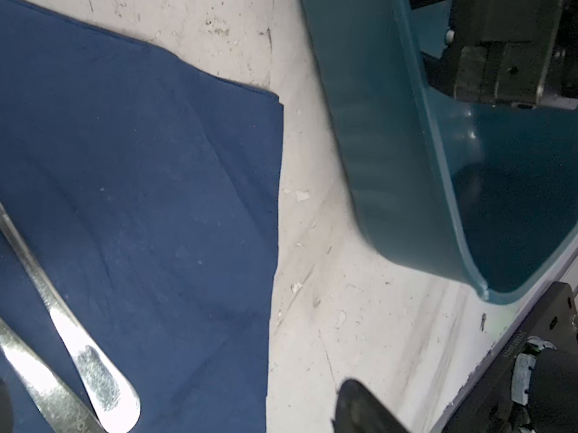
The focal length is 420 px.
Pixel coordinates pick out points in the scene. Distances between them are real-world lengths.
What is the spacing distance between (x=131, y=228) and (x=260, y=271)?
73 millimetres

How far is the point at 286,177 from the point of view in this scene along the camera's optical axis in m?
0.239

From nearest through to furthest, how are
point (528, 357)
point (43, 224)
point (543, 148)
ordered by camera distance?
1. point (43, 224)
2. point (543, 148)
3. point (528, 357)

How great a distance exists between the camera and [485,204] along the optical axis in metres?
0.335

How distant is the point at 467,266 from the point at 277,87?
122mm

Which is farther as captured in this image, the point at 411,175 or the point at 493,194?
the point at 493,194

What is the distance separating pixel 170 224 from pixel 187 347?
0.054 metres

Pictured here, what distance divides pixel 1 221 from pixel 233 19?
14.4 centimetres

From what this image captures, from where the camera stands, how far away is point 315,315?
0.846 feet

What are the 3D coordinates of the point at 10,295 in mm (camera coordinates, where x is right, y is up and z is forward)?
(-104, -29, 142)

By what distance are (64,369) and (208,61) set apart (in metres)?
0.145

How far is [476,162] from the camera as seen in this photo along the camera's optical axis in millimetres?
352

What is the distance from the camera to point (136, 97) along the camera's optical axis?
0.169 meters

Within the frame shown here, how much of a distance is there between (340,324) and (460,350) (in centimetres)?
12.9

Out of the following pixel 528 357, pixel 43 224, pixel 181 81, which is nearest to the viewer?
pixel 43 224

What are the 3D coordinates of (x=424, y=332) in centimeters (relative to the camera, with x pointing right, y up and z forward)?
(8.4, -7.0, 32.9)

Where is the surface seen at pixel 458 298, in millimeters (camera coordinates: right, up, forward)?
(115, -53, 357)

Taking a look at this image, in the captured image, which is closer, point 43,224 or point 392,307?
point 43,224

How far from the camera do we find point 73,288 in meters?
0.158

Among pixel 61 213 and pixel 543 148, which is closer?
pixel 61 213

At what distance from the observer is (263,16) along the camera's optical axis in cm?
22.3

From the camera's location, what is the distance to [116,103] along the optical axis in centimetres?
16.5

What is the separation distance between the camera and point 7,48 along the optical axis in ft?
0.439
